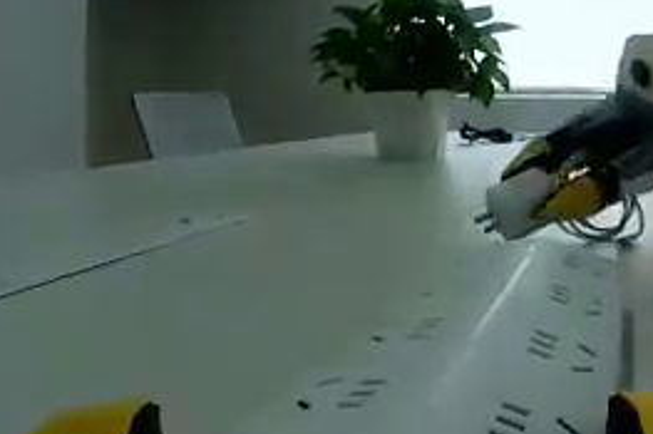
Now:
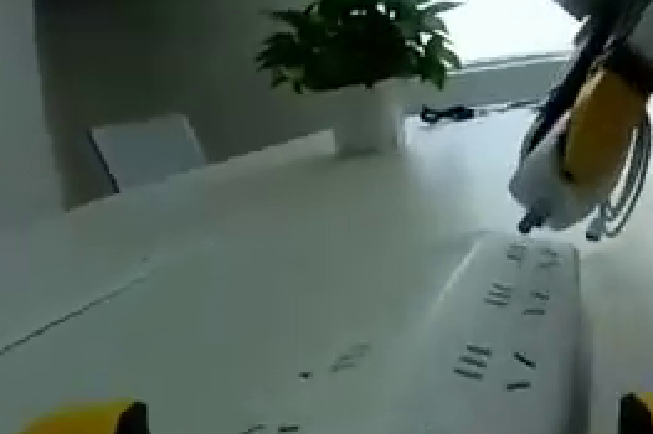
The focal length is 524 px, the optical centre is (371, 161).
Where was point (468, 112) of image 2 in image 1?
[506, 136]
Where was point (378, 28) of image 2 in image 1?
[436, 39]
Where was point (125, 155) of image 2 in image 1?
[162, 124]
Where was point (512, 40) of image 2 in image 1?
[565, 74]
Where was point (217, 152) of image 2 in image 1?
[254, 136]
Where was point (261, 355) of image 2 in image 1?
[303, 323]
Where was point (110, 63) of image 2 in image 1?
[158, 33]
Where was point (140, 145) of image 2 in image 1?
[179, 117]
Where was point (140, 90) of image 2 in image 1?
[183, 64]
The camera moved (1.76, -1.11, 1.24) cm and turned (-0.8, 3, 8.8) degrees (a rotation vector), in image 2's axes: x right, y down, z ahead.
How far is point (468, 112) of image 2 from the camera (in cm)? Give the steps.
Match in image 1: (506, 136)
Lens distortion: small
With the camera's turn undone = (506, 136) rotated by (0.8, -3, -8.8) degrees = (471, 111)
Parallax in x = 471 - 468 = 3 px, too small to triangulate
Estimated depth ~ 143.2 cm
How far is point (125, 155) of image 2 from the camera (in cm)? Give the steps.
Match in image 1: (162, 124)
Lens distortion: too large to triangulate
Estimated depth ~ 134.0 cm
